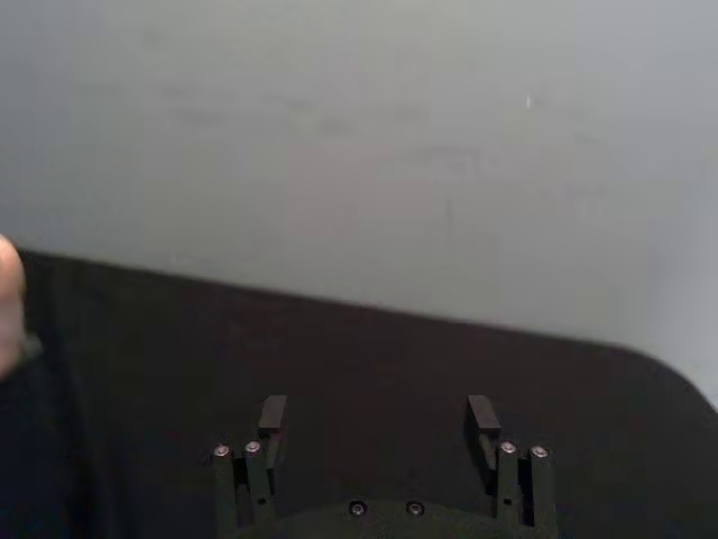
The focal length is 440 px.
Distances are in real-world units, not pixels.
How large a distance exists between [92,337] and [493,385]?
1.051ft

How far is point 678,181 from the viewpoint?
1.179 ft

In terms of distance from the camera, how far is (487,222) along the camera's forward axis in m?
0.39

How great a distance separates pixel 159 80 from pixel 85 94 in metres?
0.07

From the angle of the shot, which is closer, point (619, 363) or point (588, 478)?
point (588, 478)

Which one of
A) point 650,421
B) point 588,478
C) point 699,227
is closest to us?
point 588,478

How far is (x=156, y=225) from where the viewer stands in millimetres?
434

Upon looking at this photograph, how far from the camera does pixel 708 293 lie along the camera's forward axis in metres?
0.40

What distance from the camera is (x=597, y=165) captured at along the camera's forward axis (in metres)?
0.36

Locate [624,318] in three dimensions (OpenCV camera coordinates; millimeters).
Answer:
(255, 46, 417)

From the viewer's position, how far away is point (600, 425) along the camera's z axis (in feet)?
1.07

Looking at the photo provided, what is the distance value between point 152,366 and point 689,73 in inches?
17.93

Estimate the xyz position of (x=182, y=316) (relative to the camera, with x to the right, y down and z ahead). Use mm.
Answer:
(-153, 40, 385)

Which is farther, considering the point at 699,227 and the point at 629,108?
the point at 699,227

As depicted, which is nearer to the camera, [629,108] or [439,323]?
[629,108]

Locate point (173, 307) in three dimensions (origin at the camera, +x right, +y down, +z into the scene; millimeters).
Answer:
(-165, 33, 395)

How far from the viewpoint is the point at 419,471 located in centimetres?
27.7

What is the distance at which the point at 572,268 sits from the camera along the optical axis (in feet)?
1.32

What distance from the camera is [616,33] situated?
0.32 metres

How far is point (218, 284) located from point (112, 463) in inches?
7.99

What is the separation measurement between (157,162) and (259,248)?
122 millimetres

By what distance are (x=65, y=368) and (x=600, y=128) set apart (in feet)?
1.48

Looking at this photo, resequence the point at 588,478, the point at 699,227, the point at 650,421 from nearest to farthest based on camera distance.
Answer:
1. the point at 588,478
2. the point at 650,421
3. the point at 699,227
